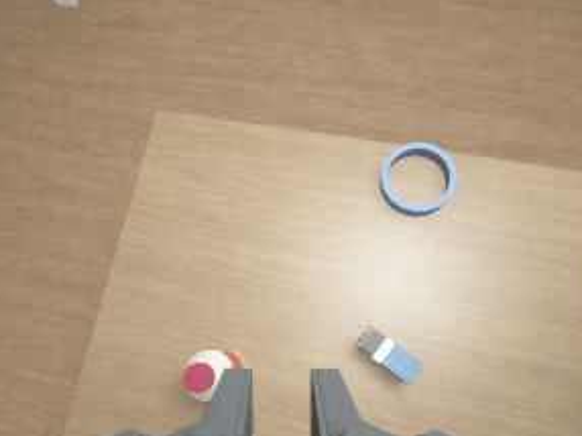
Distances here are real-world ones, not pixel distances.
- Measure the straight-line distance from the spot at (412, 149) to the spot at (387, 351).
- ~10.1 inches.
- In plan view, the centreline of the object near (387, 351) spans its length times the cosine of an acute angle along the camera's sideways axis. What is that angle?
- ~38°.
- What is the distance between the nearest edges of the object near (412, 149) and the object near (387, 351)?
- ~6.0 inches.
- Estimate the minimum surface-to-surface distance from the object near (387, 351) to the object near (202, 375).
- ~5.5 inches.
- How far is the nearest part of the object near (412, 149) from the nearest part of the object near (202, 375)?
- ~10.7 inches.
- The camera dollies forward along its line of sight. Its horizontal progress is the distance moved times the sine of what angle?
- ~17°.
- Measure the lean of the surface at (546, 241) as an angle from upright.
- ~90°.
